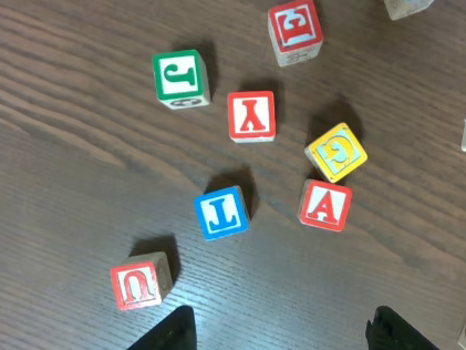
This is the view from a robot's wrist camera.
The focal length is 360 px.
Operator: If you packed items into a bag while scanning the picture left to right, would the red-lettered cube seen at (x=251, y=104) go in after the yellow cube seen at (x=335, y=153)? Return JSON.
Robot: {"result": "no"}
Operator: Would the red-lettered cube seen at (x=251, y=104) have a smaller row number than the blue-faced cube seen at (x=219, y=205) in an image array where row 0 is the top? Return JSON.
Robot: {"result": "yes"}
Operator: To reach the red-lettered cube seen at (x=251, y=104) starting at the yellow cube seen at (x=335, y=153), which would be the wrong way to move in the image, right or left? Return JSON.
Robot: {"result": "right"}
